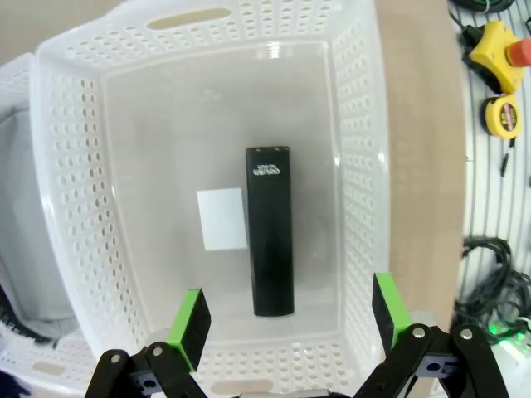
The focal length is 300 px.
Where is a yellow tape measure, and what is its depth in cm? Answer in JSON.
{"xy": [508, 116], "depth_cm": 30.2}
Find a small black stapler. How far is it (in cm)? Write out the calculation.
Pixel: (270, 231)
Opposite edges: (267, 147), (274, 317)
Apparent span = sqrt((274 - 267)**2 + (317 - 147)**2) = 170 px
Real span ~ 11.3 cm
Depth = focal length * real span / apparent span = 300 * 11.3 / 170 = 19.9 cm
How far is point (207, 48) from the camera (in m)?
0.202
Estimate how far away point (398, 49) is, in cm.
20.6
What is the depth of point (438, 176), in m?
0.230
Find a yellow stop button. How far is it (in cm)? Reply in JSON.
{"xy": [498, 54], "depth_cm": 27.0}
